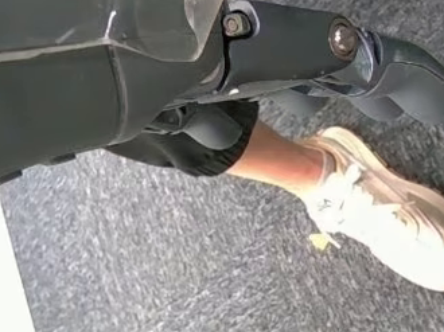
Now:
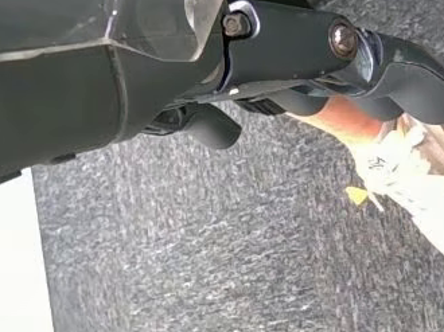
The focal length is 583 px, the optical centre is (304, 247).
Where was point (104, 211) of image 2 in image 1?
[94, 305]
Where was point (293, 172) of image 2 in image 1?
[260, 231]
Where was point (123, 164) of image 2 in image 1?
[105, 256]
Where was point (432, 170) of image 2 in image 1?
[375, 201]
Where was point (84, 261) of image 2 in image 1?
out of view
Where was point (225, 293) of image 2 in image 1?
out of view
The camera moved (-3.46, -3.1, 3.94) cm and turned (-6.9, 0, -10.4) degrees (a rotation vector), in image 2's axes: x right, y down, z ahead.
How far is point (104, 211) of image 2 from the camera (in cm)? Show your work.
In image 1: (94, 305)
Lens distortion: small
With the camera's turn undone = (94, 305) rotated by (6.9, 0, 10.4) degrees = (94, 196)
Disparity in y = 196 - 211 = -15 px
Pixels from centre = 196 - 247 = -51 px
Depth = (focal length × move down - pixels from centre × move ahead) / disparity = (583 × (-3.1) - (-51) × 3.94) / (-15) = (-1807.3 - (-200.94)) / (-15) = -1606.36 / (-15) = 107.1 cm
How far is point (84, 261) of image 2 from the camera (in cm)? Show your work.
In image 1: out of view, so can't triangulate
Estimated depth ≈ 113.0 cm
